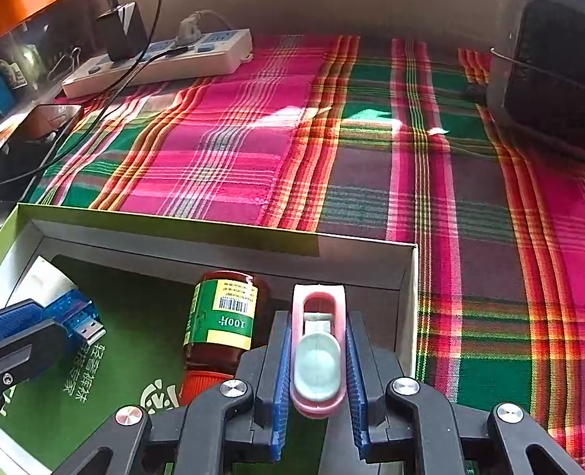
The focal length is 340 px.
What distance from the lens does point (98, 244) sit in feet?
0.577

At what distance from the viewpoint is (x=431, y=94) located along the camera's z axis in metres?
0.257

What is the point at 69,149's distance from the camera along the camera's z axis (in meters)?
0.259

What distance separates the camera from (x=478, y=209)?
176 millimetres

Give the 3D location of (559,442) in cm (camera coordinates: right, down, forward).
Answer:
(11.2, 8.9, 9.2)

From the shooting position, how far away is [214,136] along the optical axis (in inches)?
9.40

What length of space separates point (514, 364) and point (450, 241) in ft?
0.236

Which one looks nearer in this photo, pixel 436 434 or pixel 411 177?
pixel 436 434

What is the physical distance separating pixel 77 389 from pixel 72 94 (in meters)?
0.381

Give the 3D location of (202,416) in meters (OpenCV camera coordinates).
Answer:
(-0.021, 0.041, 0.069)

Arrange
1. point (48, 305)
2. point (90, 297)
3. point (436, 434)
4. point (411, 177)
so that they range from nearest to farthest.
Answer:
point (436, 434), point (48, 305), point (90, 297), point (411, 177)

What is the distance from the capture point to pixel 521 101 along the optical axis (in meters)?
0.186

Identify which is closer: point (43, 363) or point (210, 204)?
point (43, 363)

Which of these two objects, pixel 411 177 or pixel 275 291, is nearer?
pixel 275 291

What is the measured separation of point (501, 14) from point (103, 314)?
1.030ft

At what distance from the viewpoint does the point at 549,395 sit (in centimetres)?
10.7

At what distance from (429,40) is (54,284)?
0.433m

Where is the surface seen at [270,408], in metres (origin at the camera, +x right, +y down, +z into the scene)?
(-0.006, 0.041, 0.075)

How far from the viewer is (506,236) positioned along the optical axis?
6.36 inches

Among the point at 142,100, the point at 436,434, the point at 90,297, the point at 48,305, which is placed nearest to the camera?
the point at 436,434

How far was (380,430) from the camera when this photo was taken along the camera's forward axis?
0.228ft

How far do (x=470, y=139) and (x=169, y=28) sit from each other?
1.530 ft

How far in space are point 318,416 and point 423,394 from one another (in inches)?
1.58
